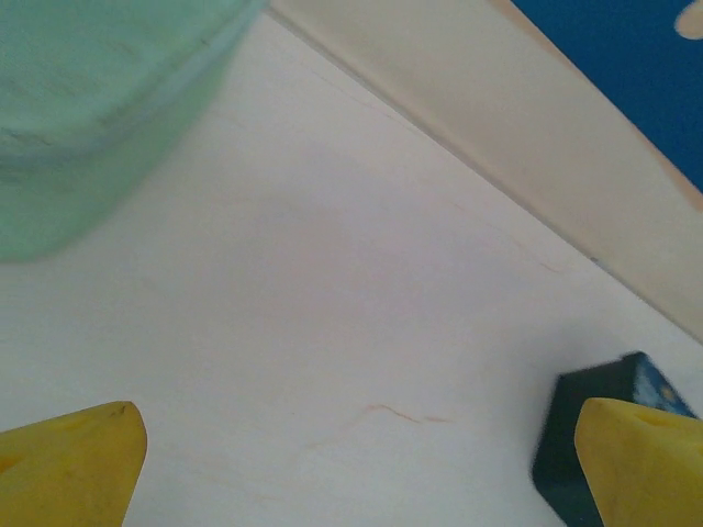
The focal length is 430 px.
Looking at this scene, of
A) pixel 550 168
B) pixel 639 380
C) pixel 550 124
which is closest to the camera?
pixel 639 380

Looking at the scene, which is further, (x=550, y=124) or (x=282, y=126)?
(x=550, y=124)

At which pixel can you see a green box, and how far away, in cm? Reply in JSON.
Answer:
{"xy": [89, 111], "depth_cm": 14.7}

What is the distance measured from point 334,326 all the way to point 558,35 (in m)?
0.337

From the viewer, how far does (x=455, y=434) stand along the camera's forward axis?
30.3 cm

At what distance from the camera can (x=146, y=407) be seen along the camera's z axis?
0.664 ft

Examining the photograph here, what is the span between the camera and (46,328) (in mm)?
193

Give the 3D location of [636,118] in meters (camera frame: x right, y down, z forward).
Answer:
(0.291, -0.147, 0.439)

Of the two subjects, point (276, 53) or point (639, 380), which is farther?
point (276, 53)

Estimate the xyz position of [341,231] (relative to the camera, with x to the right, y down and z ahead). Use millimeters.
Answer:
(-9, -22, 322)

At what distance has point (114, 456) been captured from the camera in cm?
8.4

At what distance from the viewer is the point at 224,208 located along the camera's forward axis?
27.3 centimetres

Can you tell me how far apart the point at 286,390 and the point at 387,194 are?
194 millimetres

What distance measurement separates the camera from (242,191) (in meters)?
0.286

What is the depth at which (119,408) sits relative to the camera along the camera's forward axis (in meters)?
0.087

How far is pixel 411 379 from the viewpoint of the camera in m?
0.302

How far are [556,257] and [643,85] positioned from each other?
0.635 feet

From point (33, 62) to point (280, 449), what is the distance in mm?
201
